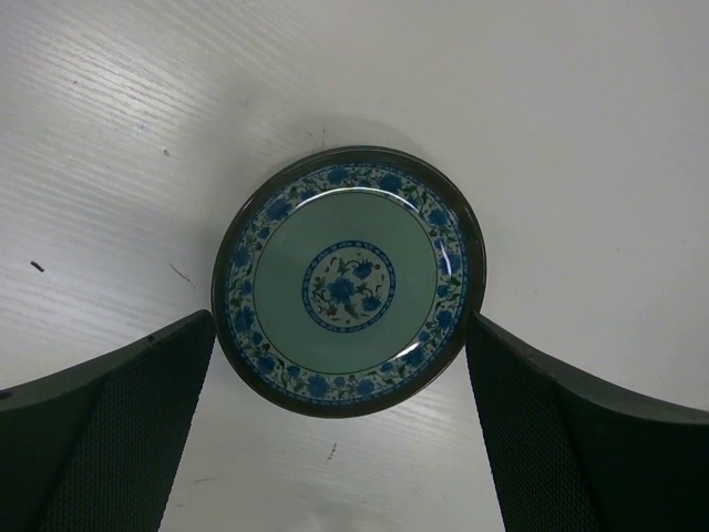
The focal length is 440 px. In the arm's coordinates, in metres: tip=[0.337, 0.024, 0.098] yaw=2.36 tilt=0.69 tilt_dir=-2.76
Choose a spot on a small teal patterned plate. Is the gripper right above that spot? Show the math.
Small teal patterned plate: pixel (348, 282)
Spot straight below the gripper: (294, 263)
Error right in the picture ≈ 0.030 m
Error up in the picture ≈ -0.013 m
Picture right, in the arm's axes = (cos(yaw), sin(yaw)) = (cos(2.36), sin(2.36)) = (-0.710, 0.704)
Picture up, in the arm's axes = (-sin(yaw), cos(yaw)) = (-0.704, -0.710)
Move = error right * picture right + error up * picture up = 0.030 * (-0.710, 0.704) + (-0.013) * (-0.704, -0.710) = (-0.012, 0.030) m
New position = tip + move = (0.337, 0.024) + (-0.012, 0.030) = (0.325, 0.054) m
Distance to move = sqrt((-0.012)^2 + 0.030^2) = 0.032 m
Lined up (within 0.02 m)? 0.032 >= 0.02, so no
